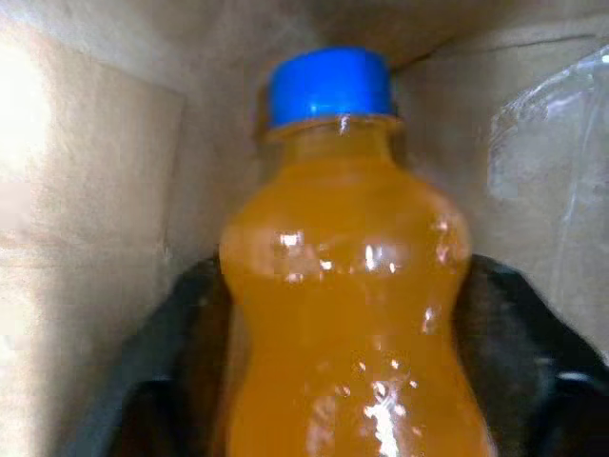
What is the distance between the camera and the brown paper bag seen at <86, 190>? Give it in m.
About 0.078 m from the camera.

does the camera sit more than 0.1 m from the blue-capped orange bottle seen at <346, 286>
No

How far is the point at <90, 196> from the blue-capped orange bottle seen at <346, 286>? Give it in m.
They're about 0.056 m apart.

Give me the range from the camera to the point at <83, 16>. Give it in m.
Roughly 0.076 m.

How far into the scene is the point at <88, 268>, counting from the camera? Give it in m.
Roughly 0.078 m.

